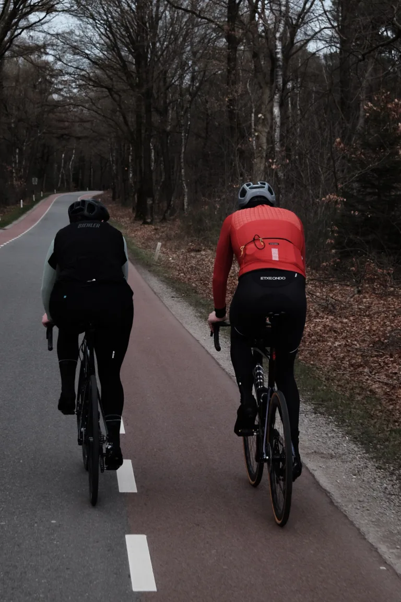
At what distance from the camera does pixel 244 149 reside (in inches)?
958

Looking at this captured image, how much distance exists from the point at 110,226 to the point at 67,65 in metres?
33.0

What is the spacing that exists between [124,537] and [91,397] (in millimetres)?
869

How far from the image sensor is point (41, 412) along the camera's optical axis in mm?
6586

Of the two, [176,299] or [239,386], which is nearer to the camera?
[239,386]

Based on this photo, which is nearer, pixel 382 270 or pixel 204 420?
pixel 204 420

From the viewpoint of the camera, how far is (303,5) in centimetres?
1994

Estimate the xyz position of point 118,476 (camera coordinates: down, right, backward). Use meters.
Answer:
(1.26, -0.59, -5.15)

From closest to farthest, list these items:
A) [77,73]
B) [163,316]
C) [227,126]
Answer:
[163,316], [77,73], [227,126]

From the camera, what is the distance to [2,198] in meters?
59.2

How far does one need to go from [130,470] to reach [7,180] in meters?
62.5

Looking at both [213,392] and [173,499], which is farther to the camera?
[213,392]

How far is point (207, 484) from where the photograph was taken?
5031mm

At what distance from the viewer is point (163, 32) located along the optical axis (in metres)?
35.0

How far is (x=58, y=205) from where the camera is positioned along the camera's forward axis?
71.1 metres

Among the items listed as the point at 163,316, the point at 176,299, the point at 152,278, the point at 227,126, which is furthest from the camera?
the point at 227,126

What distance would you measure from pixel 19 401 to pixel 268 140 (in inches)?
585

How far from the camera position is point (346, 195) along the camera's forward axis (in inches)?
659

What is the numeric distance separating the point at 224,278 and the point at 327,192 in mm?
15507

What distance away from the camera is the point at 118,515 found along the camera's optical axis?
175 inches

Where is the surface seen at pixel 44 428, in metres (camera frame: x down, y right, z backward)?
(1.09, -1.34, -6.12)

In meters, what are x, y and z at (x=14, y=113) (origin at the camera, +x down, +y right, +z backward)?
(-16.40, -16.26, -62.72)

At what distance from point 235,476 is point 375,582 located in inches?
65.6
